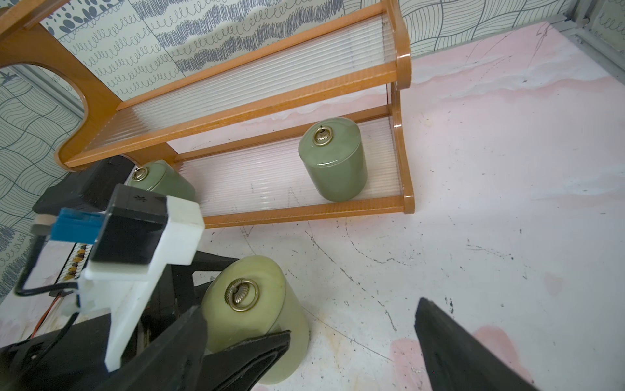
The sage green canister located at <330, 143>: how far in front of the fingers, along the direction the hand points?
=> 0.176 meters
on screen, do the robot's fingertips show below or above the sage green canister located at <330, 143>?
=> below
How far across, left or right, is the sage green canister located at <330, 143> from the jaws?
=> 0.022 meters to the right
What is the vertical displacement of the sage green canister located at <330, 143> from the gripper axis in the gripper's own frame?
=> 0.024 meters up
